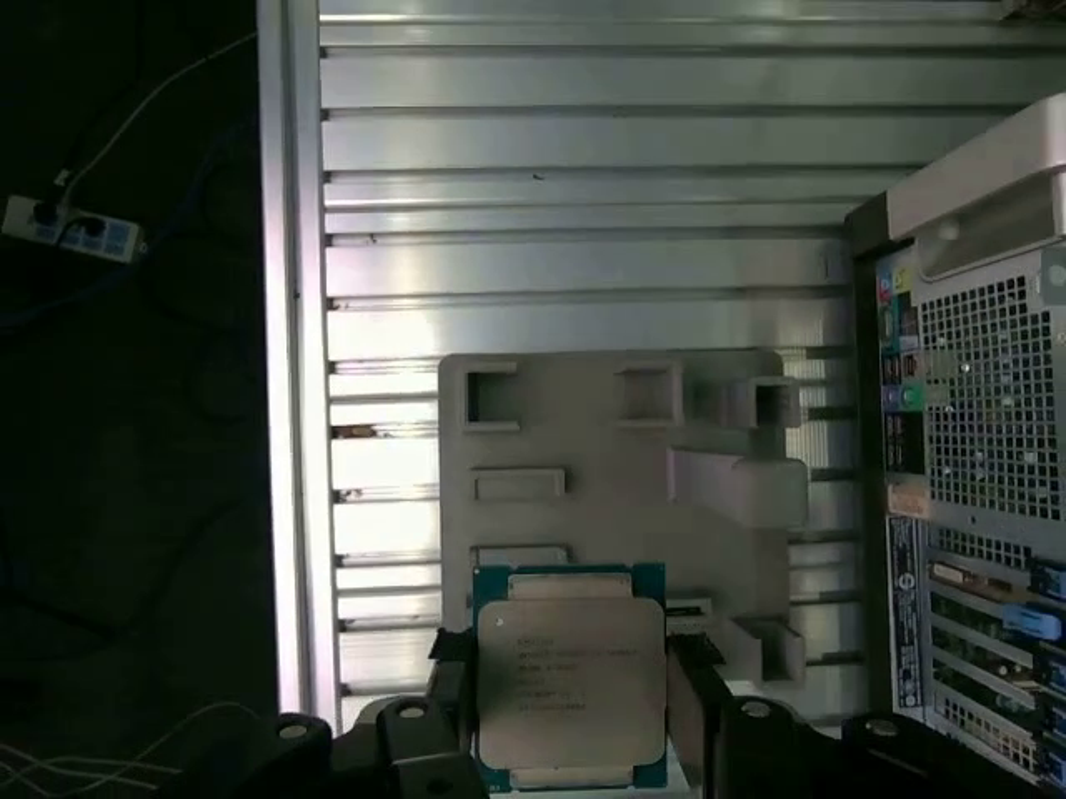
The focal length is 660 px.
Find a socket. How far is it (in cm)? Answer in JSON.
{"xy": [120, 240], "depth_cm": 118.2}
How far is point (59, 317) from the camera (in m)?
1.18
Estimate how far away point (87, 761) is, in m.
1.19
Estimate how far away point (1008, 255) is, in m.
0.30
